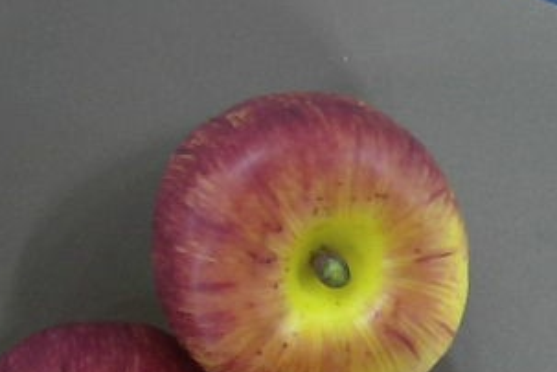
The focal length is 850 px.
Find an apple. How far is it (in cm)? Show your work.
Pixel: (311, 240)
Edges: (155, 229), (468, 256)
Apparent span = √((468 - 155)² + (256 - 229)²) = 314 px
Actual span ≈ 6.5 cm
Distance from the camera = focal length × actual span / apparent span = 850 × 6.5 / 314 = 17.6 cm
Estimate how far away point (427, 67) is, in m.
0.231
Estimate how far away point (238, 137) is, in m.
0.172
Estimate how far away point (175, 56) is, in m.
0.226
